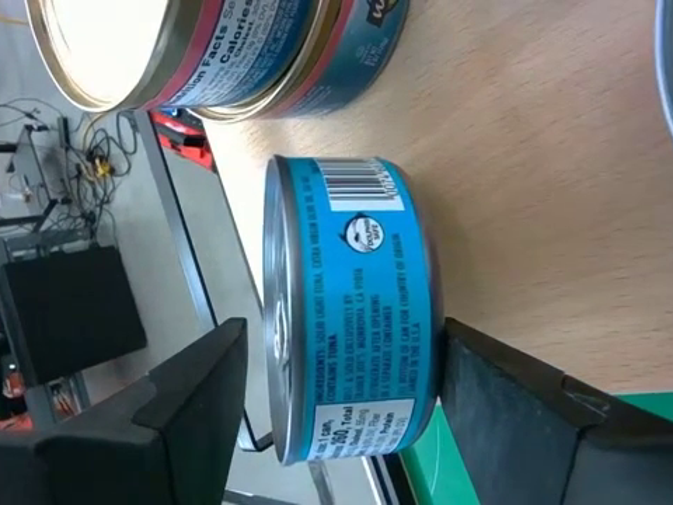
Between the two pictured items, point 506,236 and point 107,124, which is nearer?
point 506,236

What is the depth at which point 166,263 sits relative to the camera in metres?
2.141

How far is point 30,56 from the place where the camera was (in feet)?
8.784

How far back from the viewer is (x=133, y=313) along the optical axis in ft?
7.637

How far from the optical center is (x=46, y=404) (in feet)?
7.674

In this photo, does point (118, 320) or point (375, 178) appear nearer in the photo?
point (375, 178)

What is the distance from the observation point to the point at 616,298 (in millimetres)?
122

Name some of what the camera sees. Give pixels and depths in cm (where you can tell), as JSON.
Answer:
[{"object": "blue tin", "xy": [354, 309], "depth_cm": 9.4}, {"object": "lid", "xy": [275, 351]}]

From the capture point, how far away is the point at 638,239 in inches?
4.60

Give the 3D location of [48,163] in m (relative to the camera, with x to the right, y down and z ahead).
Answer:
(-1.874, -0.580, 2.797)

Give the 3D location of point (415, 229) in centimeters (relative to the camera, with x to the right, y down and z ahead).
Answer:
(1.7, -0.5, 10.1)

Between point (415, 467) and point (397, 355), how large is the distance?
31.1cm

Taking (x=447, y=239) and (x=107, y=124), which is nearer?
(x=447, y=239)

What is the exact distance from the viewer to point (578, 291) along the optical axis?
127 mm

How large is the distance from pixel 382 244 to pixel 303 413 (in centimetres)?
3.9

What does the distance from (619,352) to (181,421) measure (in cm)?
11.4

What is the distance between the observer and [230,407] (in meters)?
0.086

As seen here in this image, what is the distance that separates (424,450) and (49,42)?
35.0 cm
